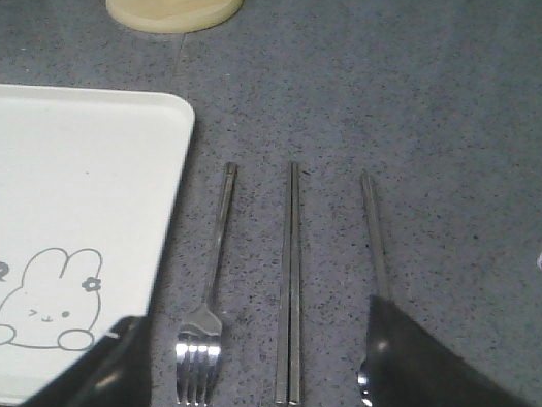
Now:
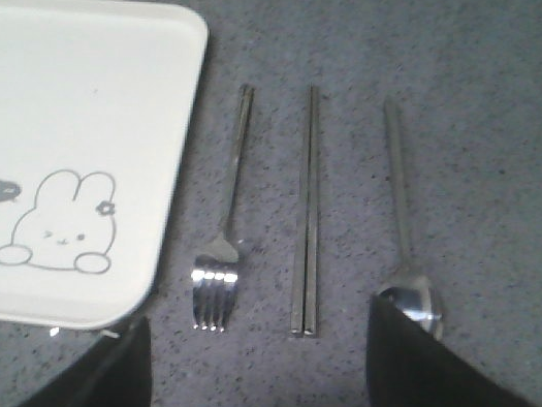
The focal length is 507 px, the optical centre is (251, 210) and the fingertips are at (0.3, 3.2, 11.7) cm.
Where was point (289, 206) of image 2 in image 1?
[272, 275]
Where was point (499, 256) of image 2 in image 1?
[478, 318]
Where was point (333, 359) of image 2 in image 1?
out of view
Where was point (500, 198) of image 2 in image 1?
[475, 262]
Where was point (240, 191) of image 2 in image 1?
[224, 262]
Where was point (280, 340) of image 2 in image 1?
out of view
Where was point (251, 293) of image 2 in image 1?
[235, 365]
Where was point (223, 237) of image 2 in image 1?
[207, 308]
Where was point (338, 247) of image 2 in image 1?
[321, 314]
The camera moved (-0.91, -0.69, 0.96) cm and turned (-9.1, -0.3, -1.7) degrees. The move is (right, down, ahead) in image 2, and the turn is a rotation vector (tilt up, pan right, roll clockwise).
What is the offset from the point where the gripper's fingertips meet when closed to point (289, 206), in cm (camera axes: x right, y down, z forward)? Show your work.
Match in image 1: (272, 275)
Lens distortion: small
With the camera's turn undone = (272, 275) rotated by (9.1, 0.3, 1.7) degrees = (274, 195)
Disparity in x = 274 - 289 = -15 px
Pixels from centre = 274 - 251 = 23 px
Depth = (focal length · move right - pixels from centre · move ahead) / disparity = (507 · (-0.91) - 23 · 0.96) / (-15) = (-461.37 - 22.08) / (-15) = -483.45 / (-15) = 32.2 cm
Right of the camera = (x - centre x) · depth / focal length = (289 - 251) · 32.2 / 507 = 2.4 cm
Down from the camera = (y - centre y) · depth / focal length = (206 - 210) · 32.2 / 507 = -0.3 cm
Offset = (right, down, depth) - fingertips = (2.4, -0.3, 32.2) - (0.3, 3.2, 11.7) = (2.1, -3.5, 20.5) cm
Between the fingers? no
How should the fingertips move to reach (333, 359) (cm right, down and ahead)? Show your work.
Match in image 1: out of view, so can't triangulate
Depth ≈ 26.9 cm
Right of the camera = (x - centre x) · depth / focal length = (333 - 251) · 26.9 / 507 = 4.4 cm
Down from the camera = (y - centre y) · depth / focal length = (359 - 210) · 26.9 / 507 = 7.9 cm
Offset = (right, down, depth) - fingertips = (4.4, 7.9, 26.9) - (0.3, 3.2, 11.7) = (4.1, 4.7, 15.2) cm
Between the fingers? no
